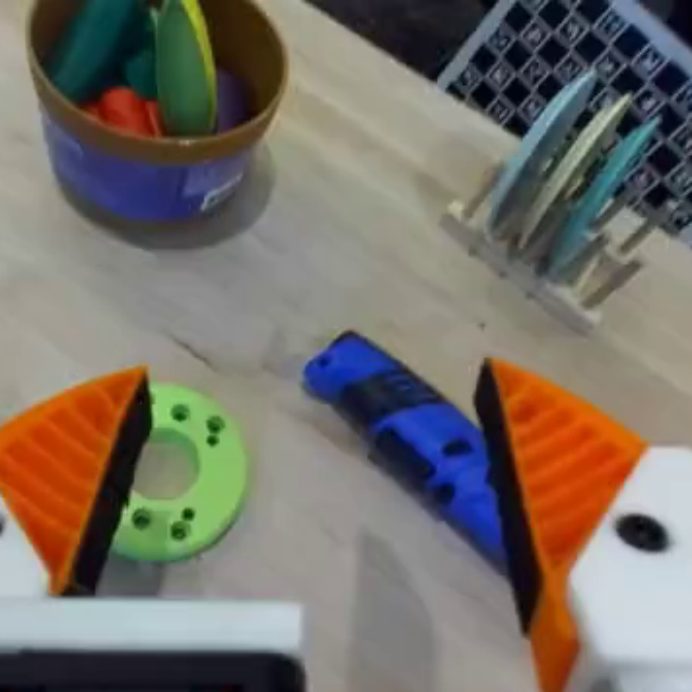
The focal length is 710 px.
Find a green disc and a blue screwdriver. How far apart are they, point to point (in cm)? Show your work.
Green disc: pixel (170, 469), depth ≈ 36.8 cm
Blue screwdriver: pixel (409, 436), depth ≈ 37.9 cm
Offset across the image ≈ 12.6 cm
Depth offset = 37.9 - 36.8 = 1.1 cm
Total distance = sqrt(offset across the image^2 + depth offset^2) = sqrt(12.6^2 + 1.1^2) = 12.6 cm
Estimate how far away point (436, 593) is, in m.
0.378
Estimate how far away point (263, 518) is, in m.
0.373
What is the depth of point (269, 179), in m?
0.481
